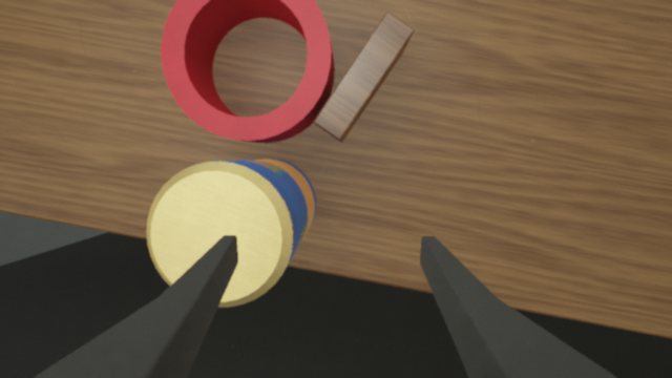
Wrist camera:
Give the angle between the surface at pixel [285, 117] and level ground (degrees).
0°

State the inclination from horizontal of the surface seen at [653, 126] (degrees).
0°

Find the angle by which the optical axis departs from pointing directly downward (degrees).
6°

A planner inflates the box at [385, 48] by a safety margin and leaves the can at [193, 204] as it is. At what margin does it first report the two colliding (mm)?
33 mm

